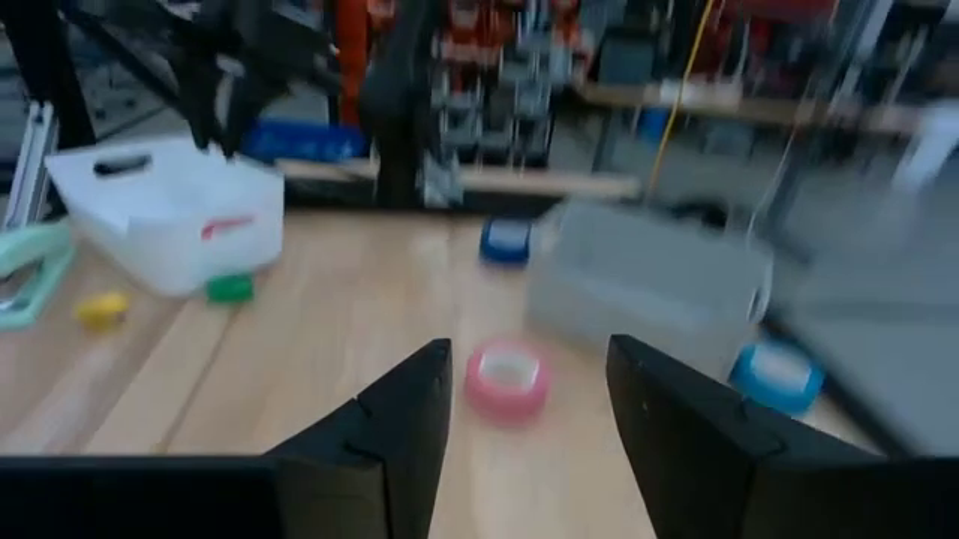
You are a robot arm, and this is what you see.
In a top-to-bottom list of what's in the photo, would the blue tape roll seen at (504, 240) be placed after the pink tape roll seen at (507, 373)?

no

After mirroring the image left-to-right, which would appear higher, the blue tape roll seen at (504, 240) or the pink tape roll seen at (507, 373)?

the blue tape roll

